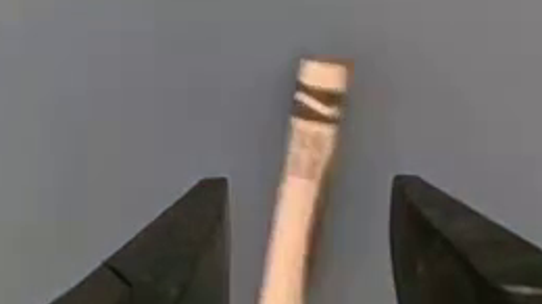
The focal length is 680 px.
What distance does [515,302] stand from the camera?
7.0 centimetres

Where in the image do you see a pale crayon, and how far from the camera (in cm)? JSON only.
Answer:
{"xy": [292, 242], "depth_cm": 13.5}

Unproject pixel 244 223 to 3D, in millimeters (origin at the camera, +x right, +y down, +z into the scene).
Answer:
(-6, 15, 143)

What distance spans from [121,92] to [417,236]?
0.224 ft

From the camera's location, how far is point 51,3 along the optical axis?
0.428ft

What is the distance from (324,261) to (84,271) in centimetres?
5.0

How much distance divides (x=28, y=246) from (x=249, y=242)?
4.6 centimetres

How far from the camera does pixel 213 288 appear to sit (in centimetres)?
7.9

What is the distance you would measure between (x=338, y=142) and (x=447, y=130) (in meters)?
0.023

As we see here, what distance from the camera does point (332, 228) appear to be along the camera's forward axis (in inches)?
5.69

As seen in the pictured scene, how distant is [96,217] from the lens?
0.461ft

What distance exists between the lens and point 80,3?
0.131 metres

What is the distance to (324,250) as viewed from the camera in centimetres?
14.5

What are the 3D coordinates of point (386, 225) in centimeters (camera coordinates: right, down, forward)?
(2.4, 1.5, 14.5)

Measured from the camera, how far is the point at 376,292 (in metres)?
0.148
